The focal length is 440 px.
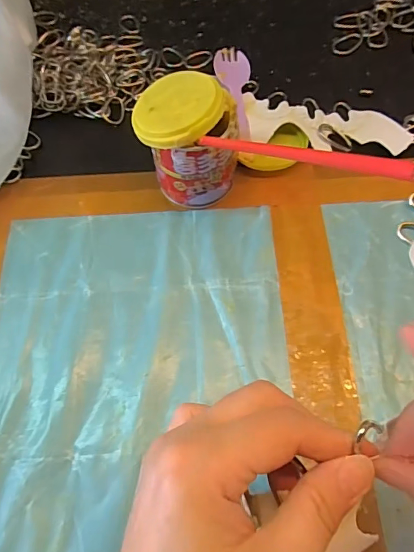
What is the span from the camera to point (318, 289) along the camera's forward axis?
12.53 inches

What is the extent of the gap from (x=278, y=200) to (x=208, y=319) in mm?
115

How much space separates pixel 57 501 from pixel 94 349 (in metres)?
0.097

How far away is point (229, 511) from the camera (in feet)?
0.475

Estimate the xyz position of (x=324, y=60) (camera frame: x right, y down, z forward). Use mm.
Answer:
(112, -206, 416)

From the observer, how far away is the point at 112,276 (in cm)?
33.2

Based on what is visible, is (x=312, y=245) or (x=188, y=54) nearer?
(x=312, y=245)

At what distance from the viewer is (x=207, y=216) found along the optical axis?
1.145 feet

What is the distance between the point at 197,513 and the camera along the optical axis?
13.9 cm

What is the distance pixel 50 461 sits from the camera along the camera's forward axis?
0.277 meters

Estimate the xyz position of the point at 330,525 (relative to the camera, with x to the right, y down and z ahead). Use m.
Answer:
(0.043, 0.087, 0.151)

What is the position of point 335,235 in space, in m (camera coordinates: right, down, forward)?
(0.099, -0.031, 0.336)

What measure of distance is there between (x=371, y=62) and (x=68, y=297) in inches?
13.82

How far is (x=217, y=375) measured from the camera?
0.967 feet

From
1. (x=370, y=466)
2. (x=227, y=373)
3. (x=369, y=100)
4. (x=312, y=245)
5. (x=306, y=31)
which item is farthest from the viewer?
(x=306, y=31)

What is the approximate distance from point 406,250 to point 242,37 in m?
0.271

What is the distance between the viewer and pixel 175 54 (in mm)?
429

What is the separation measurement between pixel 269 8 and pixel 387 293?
330mm

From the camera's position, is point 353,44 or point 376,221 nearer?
point 376,221

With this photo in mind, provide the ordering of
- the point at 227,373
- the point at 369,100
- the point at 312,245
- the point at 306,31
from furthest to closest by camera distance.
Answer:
1. the point at 306,31
2. the point at 369,100
3. the point at 312,245
4. the point at 227,373

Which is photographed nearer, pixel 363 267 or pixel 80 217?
pixel 363 267

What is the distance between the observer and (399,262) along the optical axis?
1.059 feet

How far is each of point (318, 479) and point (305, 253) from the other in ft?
0.652
